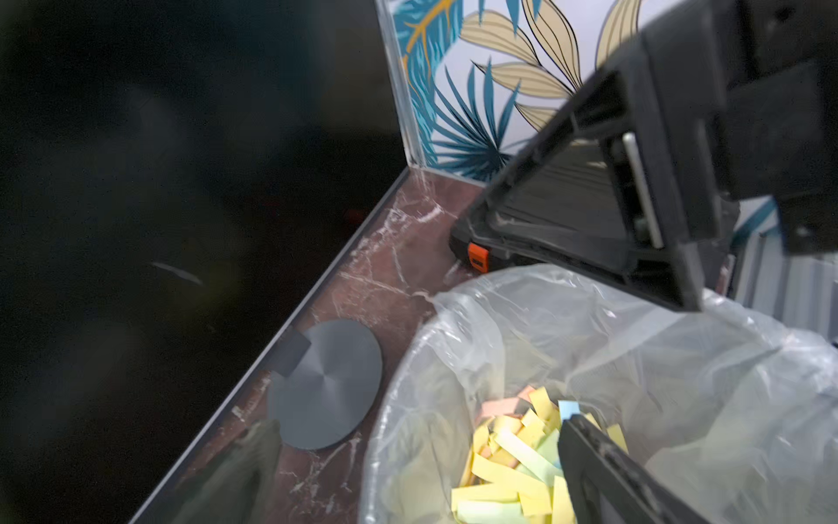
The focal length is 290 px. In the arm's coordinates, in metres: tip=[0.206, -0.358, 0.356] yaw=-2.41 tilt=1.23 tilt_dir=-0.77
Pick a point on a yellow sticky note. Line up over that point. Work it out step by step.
Yellow sticky note: pixel (487, 492)
Going straight down, the gripper lands at: (470, 511)
Offset right in the image ≈ 0.018 m
Offset up in the image ≈ 0.014 m
Image right, in the arm's axes = (cos(yaw), sin(yaw)) = (cos(-2.41), sin(-2.41)) = (-0.744, -0.668)
Image up, in the arm's axes = (-sin(yaw), cos(yaw)) = (0.668, -0.744)
Move = offset right × image right + offset up × image up = 0.018 × (-0.744, -0.668) + 0.014 × (0.668, -0.744) = (-0.004, -0.022) m
Target = tip + move = (0.206, -0.358) + (-0.004, -0.022) = (0.202, -0.380) m
Length of the move = √((-0.004)² + (-0.022)²) = 0.022 m
Lined up before the move (within 0.02 m)? 0.022 ≥ 0.02, so no
